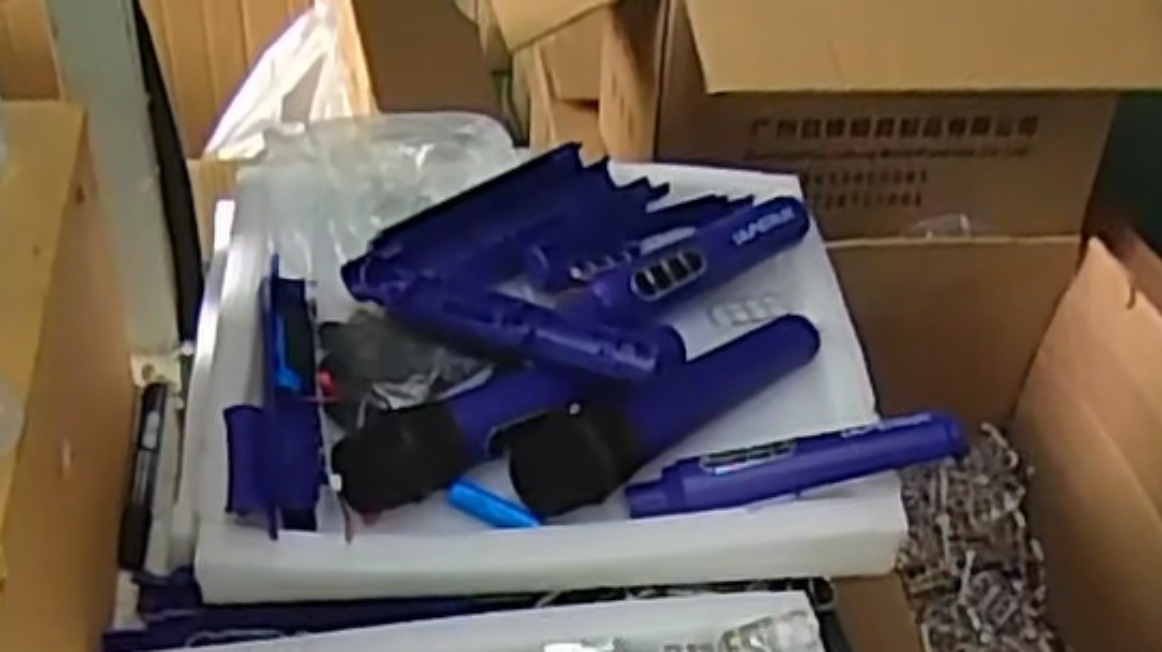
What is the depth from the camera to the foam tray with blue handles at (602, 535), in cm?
78.1
